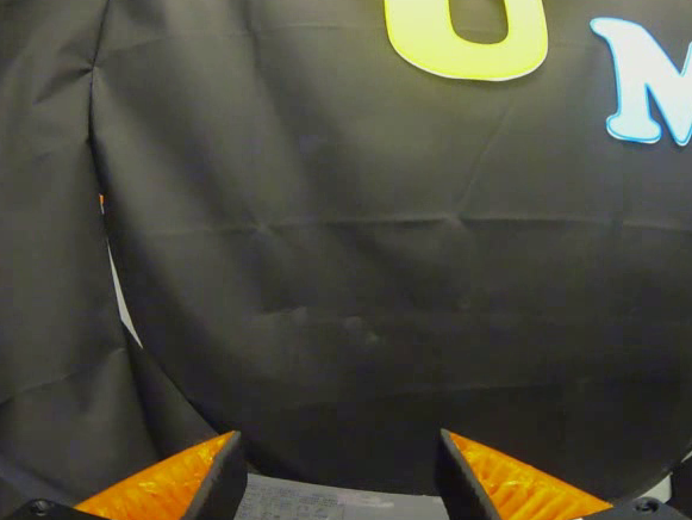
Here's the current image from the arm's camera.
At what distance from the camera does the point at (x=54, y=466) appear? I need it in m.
0.348 m

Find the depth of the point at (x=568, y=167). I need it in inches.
18.7 in

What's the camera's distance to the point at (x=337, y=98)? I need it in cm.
46.4 cm

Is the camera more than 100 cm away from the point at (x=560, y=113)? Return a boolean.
False

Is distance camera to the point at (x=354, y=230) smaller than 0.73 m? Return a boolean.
True

